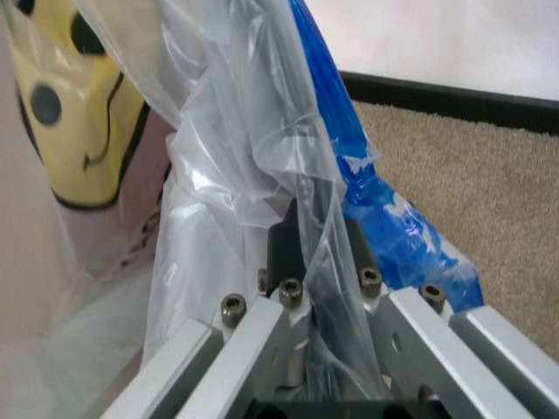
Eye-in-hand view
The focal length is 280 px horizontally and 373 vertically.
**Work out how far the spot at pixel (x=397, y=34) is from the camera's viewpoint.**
about 45.9 cm

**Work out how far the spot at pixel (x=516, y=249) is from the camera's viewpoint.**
about 41.1 cm

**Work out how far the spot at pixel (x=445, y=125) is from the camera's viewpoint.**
about 51.1 cm

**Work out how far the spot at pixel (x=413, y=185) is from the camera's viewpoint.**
about 49.4 cm

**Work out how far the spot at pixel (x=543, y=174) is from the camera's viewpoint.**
about 43.6 cm

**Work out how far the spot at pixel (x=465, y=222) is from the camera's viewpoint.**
about 44.7 cm

